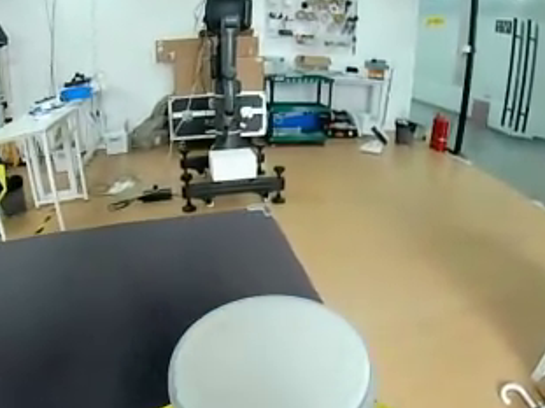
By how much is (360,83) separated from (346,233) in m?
2.806

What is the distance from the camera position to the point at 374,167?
3.301 m

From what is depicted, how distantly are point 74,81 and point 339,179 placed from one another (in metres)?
2.693

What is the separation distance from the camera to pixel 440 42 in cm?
392.3

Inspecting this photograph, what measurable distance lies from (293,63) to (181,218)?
3966 mm

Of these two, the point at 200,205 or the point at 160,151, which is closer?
the point at 200,205

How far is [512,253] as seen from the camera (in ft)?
6.541

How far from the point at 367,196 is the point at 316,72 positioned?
2039 mm

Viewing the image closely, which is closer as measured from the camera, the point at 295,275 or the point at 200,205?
the point at 295,275

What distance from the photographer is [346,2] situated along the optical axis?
3998mm

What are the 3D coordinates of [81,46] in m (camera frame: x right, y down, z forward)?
(-2.065, -1.802, 3.413)

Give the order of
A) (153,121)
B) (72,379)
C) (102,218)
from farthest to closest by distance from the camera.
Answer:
(153,121) > (102,218) > (72,379)

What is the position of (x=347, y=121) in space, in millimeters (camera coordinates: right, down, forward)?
(876, -997, 4285)

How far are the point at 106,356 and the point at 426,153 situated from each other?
4.048 m

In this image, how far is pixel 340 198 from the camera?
2.634m

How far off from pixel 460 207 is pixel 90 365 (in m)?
2.785

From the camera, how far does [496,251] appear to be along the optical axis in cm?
201.0

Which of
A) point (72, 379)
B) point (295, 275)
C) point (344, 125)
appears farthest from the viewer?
point (344, 125)

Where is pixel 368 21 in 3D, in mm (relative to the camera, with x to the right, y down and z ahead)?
(1147, -2330, 4144)

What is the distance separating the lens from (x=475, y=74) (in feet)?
11.380

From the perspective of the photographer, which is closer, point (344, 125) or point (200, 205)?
point (200, 205)

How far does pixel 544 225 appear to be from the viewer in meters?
2.386

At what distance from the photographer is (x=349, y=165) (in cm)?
329.2
